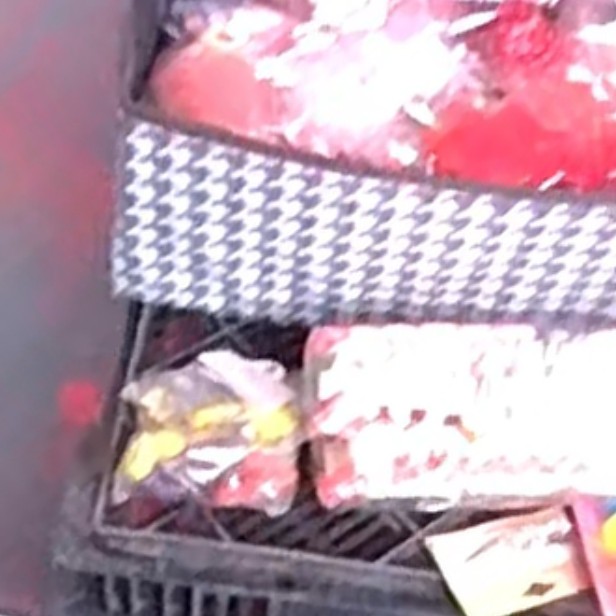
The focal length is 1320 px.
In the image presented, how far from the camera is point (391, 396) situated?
70.7cm

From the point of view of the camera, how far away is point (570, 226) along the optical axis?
69.5 centimetres

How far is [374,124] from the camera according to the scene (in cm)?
71.8

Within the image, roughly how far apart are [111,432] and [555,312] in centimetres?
27.0

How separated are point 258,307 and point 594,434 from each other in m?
0.219

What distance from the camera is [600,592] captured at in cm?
71.5

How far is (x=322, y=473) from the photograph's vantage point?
2.390ft

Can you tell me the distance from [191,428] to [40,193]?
1.502ft

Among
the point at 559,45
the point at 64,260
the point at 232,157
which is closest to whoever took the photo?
the point at 232,157

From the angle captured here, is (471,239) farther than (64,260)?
No

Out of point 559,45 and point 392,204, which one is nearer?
point 392,204

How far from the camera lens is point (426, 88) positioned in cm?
73.7

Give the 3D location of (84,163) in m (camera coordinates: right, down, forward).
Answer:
(-0.190, -0.123, 1.148)

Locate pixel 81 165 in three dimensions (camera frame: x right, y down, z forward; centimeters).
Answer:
(-19.2, -12.1, 114.3)

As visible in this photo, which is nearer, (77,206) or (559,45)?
(559,45)

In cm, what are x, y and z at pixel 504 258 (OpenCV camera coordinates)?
(10.9, -2.7, 72.7)

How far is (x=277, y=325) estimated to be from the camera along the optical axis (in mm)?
814

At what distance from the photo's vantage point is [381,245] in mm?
724

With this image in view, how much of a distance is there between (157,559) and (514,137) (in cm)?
30.5

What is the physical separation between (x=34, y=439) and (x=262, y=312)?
0.287 metres

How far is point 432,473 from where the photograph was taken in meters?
0.705

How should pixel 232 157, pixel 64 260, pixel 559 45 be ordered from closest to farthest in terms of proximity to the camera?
pixel 232 157 → pixel 559 45 → pixel 64 260

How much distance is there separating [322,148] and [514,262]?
0.124 metres
